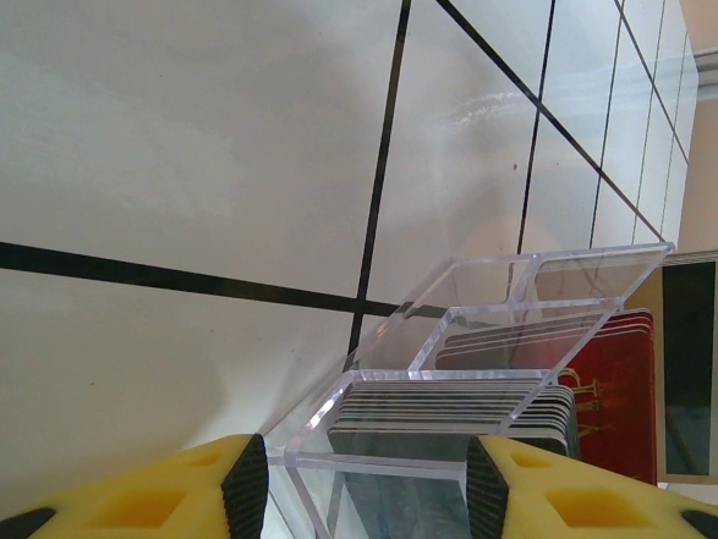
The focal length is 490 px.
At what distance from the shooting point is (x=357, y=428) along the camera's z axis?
109 millimetres

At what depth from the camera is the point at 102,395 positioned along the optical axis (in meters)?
0.09

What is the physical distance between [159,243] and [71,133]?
0.02m

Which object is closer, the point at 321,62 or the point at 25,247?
the point at 25,247

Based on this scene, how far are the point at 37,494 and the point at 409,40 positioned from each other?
0.464 feet

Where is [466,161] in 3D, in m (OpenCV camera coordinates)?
(0.038, -0.038, 0.174)

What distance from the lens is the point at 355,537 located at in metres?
0.11

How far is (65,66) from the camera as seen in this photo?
0.257 feet

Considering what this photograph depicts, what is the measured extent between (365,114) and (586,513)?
0.10m

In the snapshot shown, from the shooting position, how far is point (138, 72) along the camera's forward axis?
0.285 ft

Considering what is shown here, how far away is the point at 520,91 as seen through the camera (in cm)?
20.2

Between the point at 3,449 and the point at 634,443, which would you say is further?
the point at 634,443

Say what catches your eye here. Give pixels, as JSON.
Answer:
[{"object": "clear slotted rack", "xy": [459, 328]}]

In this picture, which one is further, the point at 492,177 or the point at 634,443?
the point at 492,177

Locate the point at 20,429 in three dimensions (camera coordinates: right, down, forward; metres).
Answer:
(-0.055, 0.026, 0.076)

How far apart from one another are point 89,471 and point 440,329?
3.61 inches

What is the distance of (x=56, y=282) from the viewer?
0.260 feet

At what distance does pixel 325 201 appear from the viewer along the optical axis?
4.87 inches
